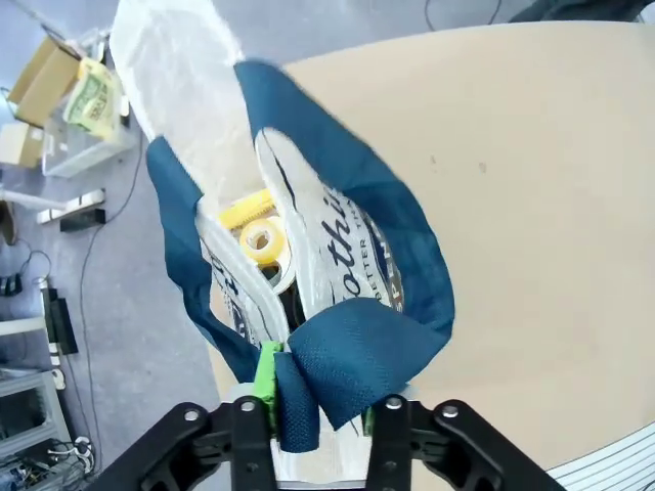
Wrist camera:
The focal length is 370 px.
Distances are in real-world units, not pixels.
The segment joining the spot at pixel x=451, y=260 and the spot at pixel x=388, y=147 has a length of 15.9 cm.
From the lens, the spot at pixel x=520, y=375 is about 42.4 cm away.
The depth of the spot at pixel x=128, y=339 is 129.8 cm.
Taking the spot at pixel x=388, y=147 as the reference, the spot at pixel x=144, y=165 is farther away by 86.6 cm.
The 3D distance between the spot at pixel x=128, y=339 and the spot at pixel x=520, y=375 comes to 138.4 cm.
